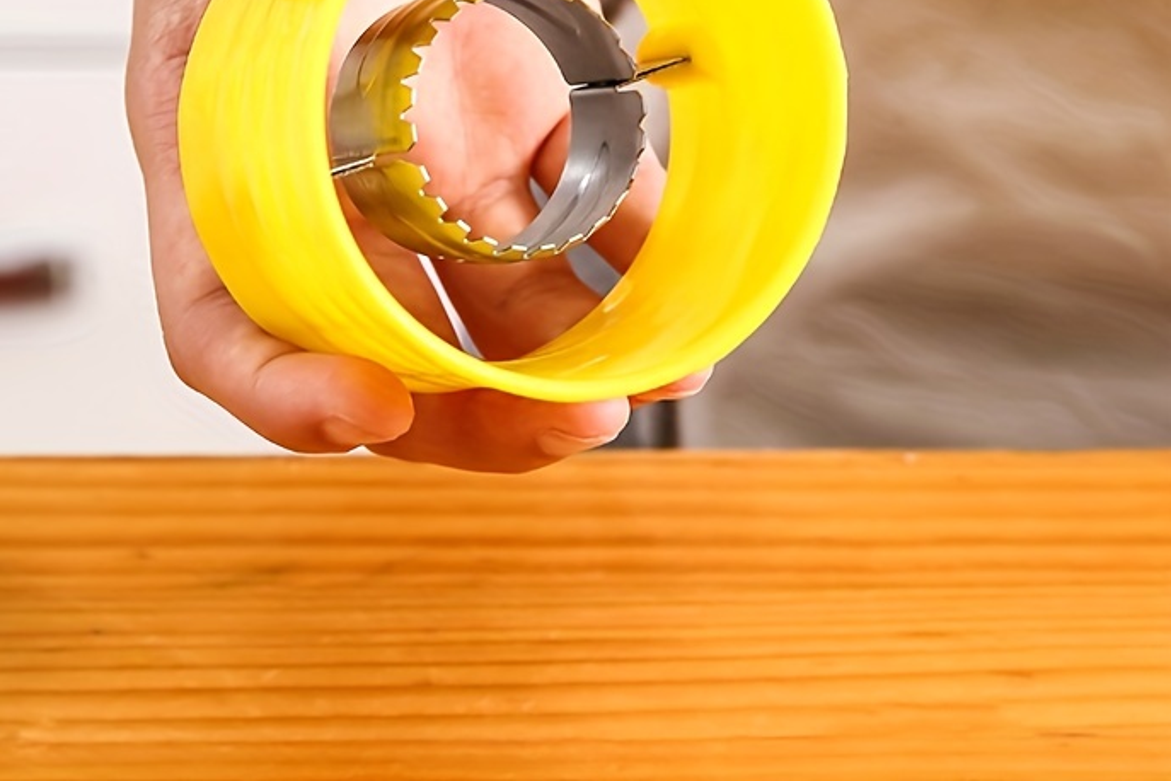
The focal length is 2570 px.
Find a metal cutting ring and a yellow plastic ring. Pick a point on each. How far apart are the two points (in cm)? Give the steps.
Metal cutting ring: at (394, 130), depth: about 37.4 cm
Yellow plastic ring: at (716, 118), depth: about 37.0 cm
Gap across the image: about 4.7 cm
Depth gap = 37.4 - 37.0 = 0.4 cm
Total distance = sqrt(gap across the image^2 + depth gap^2) = sqrt(4.7^2 + 0.4^2) = 4.7 cm
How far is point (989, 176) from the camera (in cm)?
46.5
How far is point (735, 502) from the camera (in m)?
0.39
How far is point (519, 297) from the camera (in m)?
0.40
